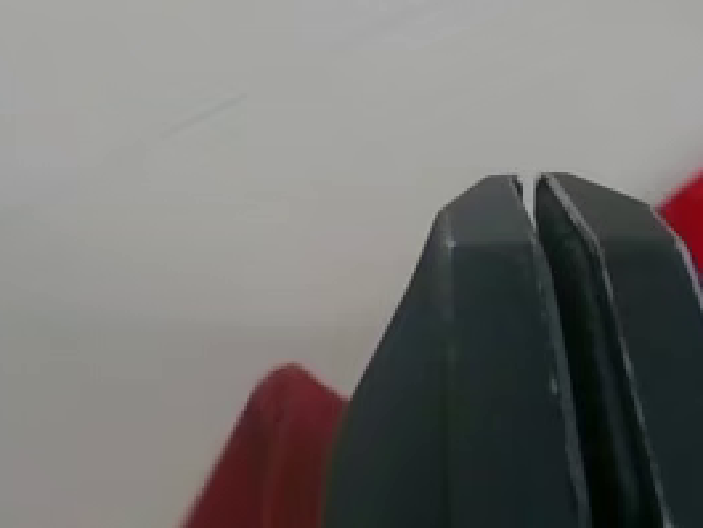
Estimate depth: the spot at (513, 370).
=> About 65 millimeters
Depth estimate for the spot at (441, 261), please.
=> About 75 millimeters
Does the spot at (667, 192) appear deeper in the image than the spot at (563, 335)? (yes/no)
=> Yes
